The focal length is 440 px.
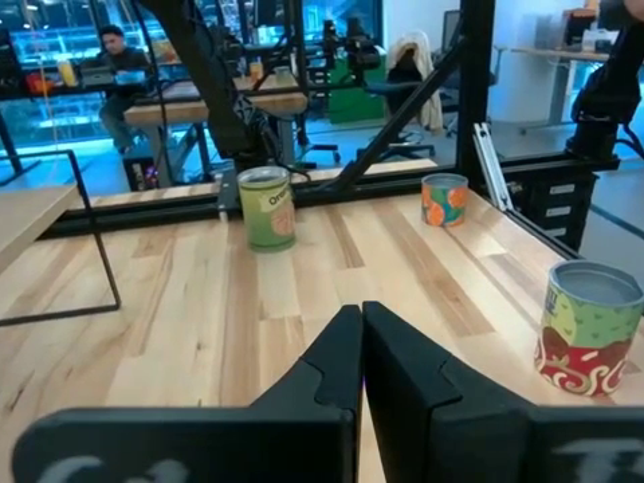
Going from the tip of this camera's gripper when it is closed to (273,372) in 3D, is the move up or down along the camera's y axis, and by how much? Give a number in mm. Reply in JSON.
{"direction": "down", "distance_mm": 95}

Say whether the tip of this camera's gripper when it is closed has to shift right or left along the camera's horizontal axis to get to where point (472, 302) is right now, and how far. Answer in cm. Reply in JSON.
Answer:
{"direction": "right", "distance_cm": 14.9}

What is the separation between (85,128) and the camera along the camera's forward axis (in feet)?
11.937

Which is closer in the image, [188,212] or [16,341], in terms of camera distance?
[16,341]

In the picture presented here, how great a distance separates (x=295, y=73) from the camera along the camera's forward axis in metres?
2.304

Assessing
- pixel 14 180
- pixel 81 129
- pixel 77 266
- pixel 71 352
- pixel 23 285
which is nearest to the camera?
pixel 71 352

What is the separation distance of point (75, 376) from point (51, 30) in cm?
400.7

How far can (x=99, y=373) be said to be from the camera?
393mm

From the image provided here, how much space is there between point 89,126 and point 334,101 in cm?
223.5

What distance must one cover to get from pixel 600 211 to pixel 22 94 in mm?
4266

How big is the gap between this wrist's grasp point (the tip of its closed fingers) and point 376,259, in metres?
0.445

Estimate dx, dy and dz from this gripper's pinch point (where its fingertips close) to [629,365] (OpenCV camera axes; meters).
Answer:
(0.247, 0.083, 0.250)

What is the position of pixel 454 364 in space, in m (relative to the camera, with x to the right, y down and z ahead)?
(0.022, 0.020, 0.072)

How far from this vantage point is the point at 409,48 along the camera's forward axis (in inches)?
128.35

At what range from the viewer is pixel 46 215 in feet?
1.181

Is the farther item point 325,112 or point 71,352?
point 325,112

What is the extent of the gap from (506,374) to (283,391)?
1.147 feet

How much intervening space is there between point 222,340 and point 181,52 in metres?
0.361

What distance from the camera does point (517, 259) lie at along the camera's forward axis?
52.7cm

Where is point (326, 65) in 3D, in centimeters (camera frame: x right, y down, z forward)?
(2.6, -102.6, 253.7)

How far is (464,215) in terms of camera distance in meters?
0.635

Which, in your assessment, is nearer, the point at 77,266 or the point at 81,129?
the point at 77,266

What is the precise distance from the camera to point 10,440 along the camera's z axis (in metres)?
0.332

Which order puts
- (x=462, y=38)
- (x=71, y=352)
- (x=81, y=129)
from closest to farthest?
(x=71, y=352)
(x=462, y=38)
(x=81, y=129)

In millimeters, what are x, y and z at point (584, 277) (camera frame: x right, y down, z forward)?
(210, 29, 347)

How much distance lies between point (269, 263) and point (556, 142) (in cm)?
380.2

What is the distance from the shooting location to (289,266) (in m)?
0.551
